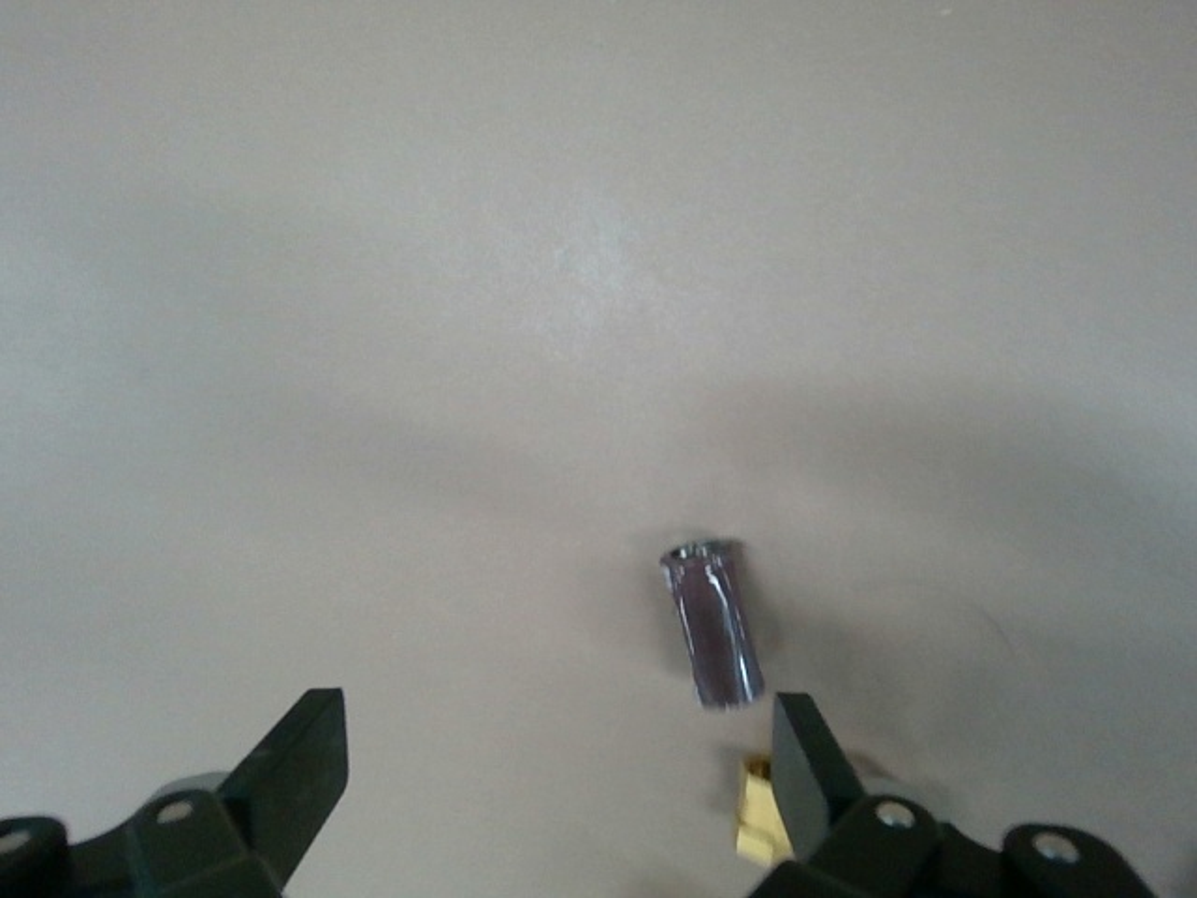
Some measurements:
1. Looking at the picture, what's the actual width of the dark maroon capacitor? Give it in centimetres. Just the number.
2.3
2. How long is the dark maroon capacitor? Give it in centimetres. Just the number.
6.4
